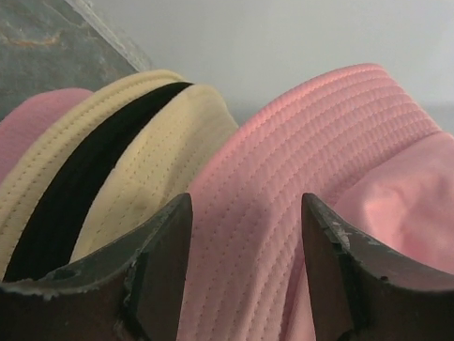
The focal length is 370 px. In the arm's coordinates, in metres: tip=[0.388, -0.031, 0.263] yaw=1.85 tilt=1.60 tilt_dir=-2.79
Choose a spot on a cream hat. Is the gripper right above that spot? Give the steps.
Cream hat: pixel (176, 142)
Going straight down, the gripper lands at: (240, 198)
Error right in the image ≈ -0.004 m
Error up in the image ≈ 0.046 m
Image right, in the arm's axes = (cos(yaw), sin(yaw)) = (cos(1.85), sin(1.85)) = (-0.276, 0.961)
Image up, in the arm's axes = (-sin(yaw), cos(yaw)) = (-0.961, -0.276)
Move = error right × image right + error up × image up = -0.004 × (-0.276, 0.961) + 0.046 × (-0.961, -0.276) = (-0.043, -0.017) m
Target = tip + move = (0.388, -0.031) + (-0.043, -0.017) = (0.345, -0.048) m
Length of the move = √((-0.043)² + (-0.017)²) = 0.046 m
Lined up (within 0.02 m)? 0.046 ≥ 0.02, so no
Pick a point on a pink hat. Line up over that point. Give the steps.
Pink hat: pixel (343, 137)
Going straight down, the gripper lands at: (240, 198)
Error right in the image ≈ 0.028 m
Error up in the image ≈ 0.044 m
Image right, in the arm's axes = (cos(yaw), sin(yaw)) = (cos(1.85), sin(1.85)) = (-0.276, 0.961)
Image up, in the arm's axes = (-sin(yaw), cos(yaw)) = (-0.961, -0.276)
Move = error right × image right + error up × image up = 0.028 × (-0.276, 0.961) + 0.044 × (-0.961, -0.276) = (-0.050, 0.015) m
Target = tip + move = (0.388, -0.031) + (-0.050, 0.015) = (0.338, -0.016) m
Length of the move = √((-0.050)² + 0.015²) = 0.052 m
Lined up before the move (within 0.02 m)? 0.052 ≥ 0.02, so no
